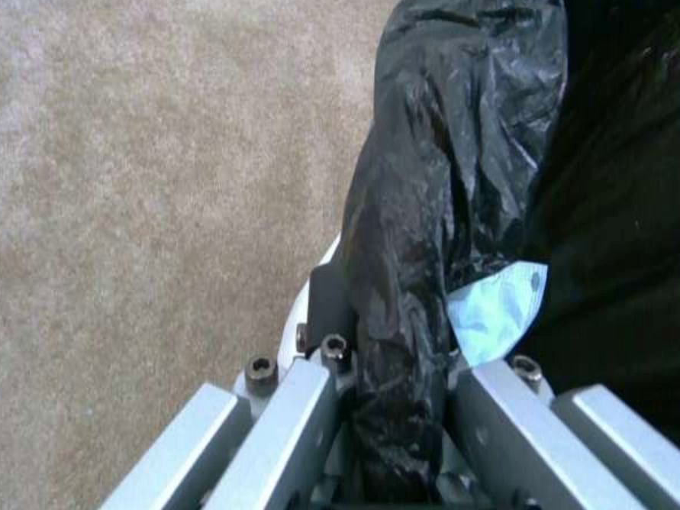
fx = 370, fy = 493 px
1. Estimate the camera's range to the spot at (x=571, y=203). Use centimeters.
about 20.9 centimeters
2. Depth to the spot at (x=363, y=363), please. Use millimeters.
about 94 millimeters
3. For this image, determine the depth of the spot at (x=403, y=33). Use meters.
about 0.117 meters
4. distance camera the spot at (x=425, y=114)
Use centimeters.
about 10.2 centimeters
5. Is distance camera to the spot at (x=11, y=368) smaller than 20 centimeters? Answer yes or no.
no
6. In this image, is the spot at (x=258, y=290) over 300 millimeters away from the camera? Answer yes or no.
yes
